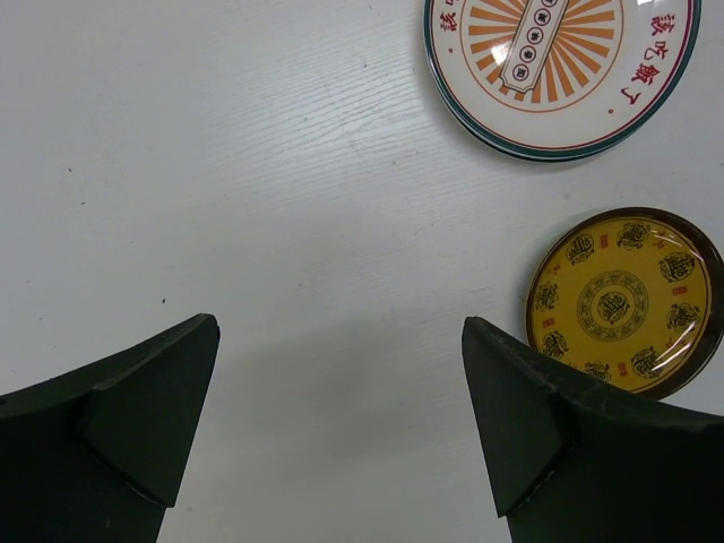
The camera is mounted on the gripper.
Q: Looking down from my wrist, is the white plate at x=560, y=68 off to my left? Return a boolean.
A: False
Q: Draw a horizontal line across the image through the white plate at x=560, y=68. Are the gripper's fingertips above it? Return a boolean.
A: False
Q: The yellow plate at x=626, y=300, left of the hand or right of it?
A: Right
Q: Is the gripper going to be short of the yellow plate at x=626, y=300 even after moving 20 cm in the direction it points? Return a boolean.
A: False
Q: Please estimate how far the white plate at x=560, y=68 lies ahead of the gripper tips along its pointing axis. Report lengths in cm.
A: About 22.3 cm
